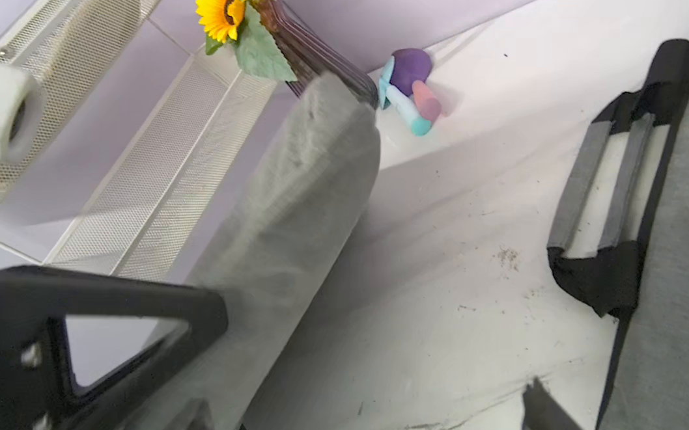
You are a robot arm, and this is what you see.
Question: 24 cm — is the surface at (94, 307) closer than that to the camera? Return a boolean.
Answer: True

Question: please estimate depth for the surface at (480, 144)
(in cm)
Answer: 44.3 cm.

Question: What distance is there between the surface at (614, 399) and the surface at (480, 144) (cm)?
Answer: 26.8 cm.

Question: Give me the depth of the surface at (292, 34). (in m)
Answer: 0.577 m.

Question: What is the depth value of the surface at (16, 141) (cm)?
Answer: 18.2 cm.

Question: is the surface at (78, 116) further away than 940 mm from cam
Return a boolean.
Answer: False

